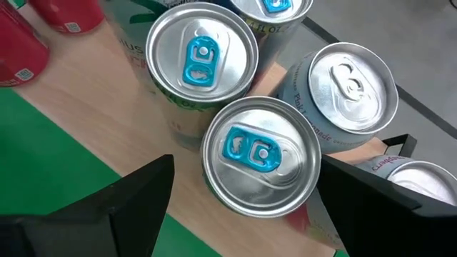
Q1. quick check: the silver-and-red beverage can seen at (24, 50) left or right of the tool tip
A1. Left

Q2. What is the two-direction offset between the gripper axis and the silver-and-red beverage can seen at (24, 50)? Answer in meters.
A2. 0.177 meters to the left, 0.048 meters up

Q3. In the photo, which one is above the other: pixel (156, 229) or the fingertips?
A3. The fingertips

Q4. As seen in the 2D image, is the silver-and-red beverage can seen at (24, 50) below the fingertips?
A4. No

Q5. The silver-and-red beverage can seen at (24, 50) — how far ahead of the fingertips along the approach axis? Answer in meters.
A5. 0.102 meters

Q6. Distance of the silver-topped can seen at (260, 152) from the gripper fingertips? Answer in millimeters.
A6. 14 millimeters

